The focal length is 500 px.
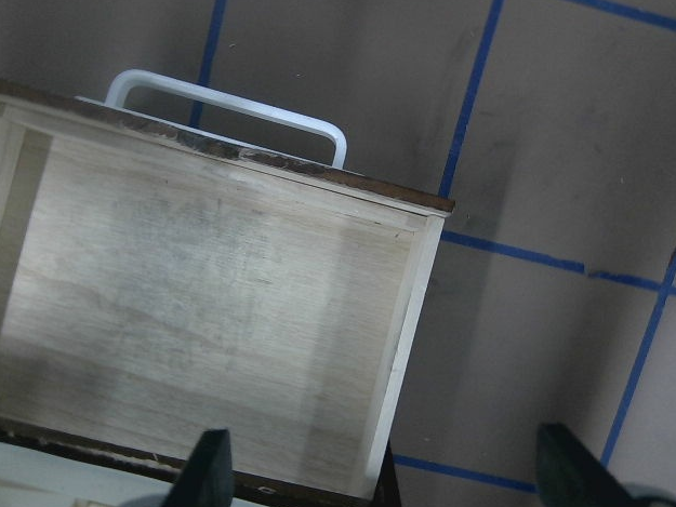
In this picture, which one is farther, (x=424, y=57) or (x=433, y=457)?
(x=433, y=457)

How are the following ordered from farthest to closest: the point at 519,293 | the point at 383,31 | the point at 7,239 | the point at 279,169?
the point at 519,293, the point at 383,31, the point at 7,239, the point at 279,169

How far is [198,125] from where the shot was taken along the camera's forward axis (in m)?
0.461

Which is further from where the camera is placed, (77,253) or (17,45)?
(17,45)

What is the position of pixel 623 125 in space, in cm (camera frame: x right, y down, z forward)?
(26.0, -11.6, 45.5)

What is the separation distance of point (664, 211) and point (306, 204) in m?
0.343

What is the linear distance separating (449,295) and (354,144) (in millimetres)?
170

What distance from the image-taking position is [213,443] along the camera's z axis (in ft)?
0.444

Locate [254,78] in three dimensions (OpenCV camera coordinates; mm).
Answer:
(-75, -158, 454)

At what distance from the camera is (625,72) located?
44.7 centimetres

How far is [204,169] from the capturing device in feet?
1.075

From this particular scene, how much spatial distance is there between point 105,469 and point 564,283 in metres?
0.409

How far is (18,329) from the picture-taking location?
371 mm

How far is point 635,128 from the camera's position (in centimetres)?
45.5

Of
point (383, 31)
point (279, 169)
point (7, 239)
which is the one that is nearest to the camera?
point (279, 169)

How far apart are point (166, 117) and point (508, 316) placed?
372 mm

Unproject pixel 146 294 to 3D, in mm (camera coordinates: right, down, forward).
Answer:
(-140, 30, 369)

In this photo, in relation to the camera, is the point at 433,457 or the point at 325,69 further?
the point at 433,457

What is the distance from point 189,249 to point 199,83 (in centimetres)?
17.5

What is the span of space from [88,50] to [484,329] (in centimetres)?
44.8

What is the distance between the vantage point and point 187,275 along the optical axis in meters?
0.369

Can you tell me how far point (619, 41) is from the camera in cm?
44.3

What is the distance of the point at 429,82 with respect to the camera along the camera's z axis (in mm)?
451
